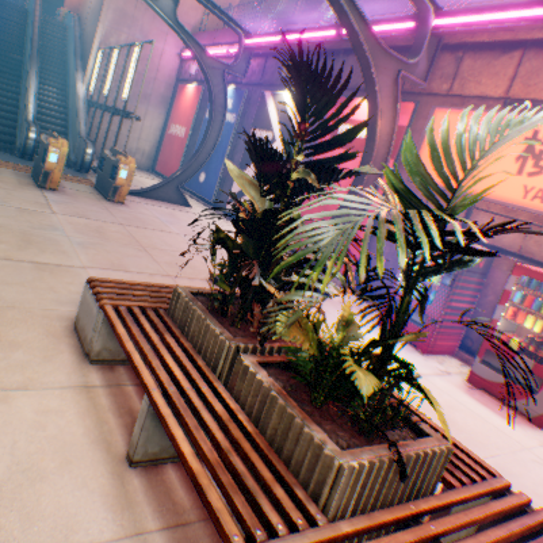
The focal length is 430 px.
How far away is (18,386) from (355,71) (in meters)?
10.8

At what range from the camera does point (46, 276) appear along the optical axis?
5.73 meters

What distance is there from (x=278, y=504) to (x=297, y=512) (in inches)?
4.5

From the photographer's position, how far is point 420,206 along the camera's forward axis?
10.9 feet

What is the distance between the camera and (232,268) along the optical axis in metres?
4.29

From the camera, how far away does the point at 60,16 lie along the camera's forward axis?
874 inches

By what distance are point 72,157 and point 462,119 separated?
50.1 feet

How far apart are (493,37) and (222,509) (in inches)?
374

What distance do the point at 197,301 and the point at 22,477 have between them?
2.00m

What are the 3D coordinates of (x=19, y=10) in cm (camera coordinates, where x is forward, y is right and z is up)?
(1854, -1260, 1304)

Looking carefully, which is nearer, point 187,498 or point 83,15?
point 187,498

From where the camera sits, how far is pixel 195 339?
13.5 feet

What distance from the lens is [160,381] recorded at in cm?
341

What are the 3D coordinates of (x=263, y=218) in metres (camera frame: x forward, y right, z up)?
(3.77, -0.09, 0.48)

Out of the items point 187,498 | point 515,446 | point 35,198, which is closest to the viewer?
point 187,498

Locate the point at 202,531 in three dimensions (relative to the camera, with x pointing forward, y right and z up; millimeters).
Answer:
(3115, -489, -1684)

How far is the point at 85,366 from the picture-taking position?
4.24 m

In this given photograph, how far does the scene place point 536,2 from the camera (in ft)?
23.4

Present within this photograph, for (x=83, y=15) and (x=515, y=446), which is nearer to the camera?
(x=515, y=446)

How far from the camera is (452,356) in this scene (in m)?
8.78

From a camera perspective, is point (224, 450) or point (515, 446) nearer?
point (224, 450)

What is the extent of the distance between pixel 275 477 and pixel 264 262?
65.5 inches

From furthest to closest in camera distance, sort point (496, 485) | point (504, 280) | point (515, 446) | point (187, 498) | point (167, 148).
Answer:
point (167, 148), point (504, 280), point (515, 446), point (496, 485), point (187, 498)
